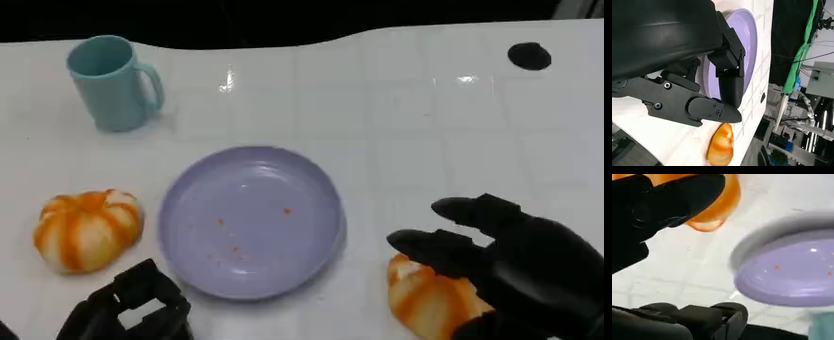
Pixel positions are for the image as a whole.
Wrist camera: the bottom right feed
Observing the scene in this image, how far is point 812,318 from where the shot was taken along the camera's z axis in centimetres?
54.7

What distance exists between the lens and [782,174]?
0.209m

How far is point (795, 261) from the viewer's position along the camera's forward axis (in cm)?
32.8

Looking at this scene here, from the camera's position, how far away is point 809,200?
23.4cm

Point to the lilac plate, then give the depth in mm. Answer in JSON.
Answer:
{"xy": [813, 269], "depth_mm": 344}

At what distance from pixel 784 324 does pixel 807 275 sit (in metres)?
0.274

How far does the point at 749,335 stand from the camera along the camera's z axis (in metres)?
0.881

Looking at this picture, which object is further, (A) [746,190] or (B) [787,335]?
(B) [787,335]

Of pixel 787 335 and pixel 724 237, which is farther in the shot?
pixel 787 335

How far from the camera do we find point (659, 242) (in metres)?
0.295

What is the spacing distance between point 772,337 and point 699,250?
27.42 inches

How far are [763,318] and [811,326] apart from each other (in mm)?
96

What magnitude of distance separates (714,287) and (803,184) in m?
0.235

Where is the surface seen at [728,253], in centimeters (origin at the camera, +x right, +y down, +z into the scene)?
(0.6, -0.4, 31.6)

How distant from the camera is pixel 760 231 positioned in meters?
0.276

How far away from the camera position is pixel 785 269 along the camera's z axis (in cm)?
34.8

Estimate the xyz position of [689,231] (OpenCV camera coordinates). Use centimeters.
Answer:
(-3.7, -2.7, 27.9)

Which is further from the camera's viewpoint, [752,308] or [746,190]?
[752,308]
